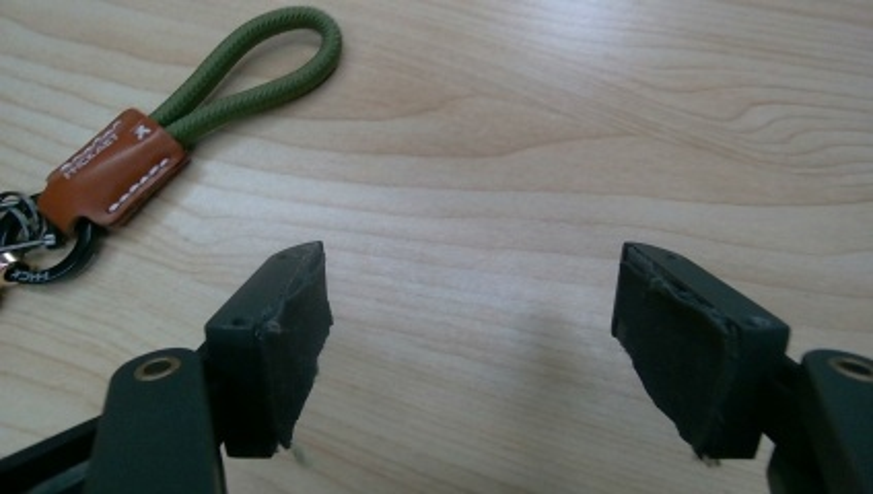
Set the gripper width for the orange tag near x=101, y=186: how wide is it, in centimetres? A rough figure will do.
I'd say 2 cm.
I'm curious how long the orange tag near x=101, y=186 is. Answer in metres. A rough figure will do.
It's about 0.04 m long.
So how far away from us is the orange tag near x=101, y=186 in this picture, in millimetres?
That's 125 mm.
